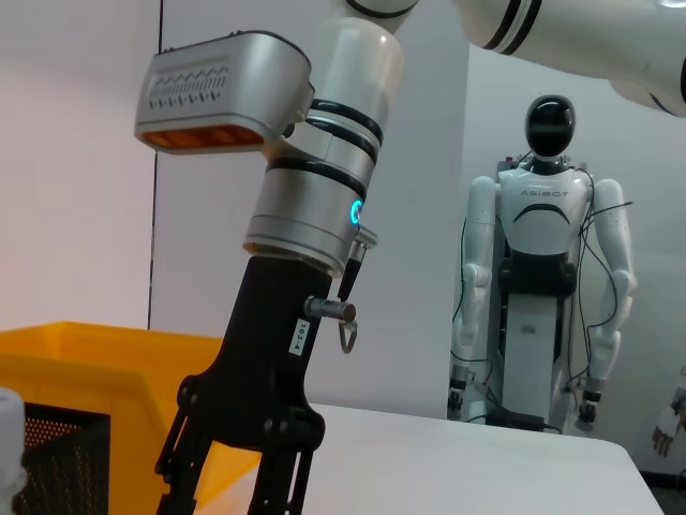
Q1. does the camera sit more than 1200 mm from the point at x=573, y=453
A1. no

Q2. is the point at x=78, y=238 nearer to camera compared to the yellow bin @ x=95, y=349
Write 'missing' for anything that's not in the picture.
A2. no

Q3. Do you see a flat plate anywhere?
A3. no

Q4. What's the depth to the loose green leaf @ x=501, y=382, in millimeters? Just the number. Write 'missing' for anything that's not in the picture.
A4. missing

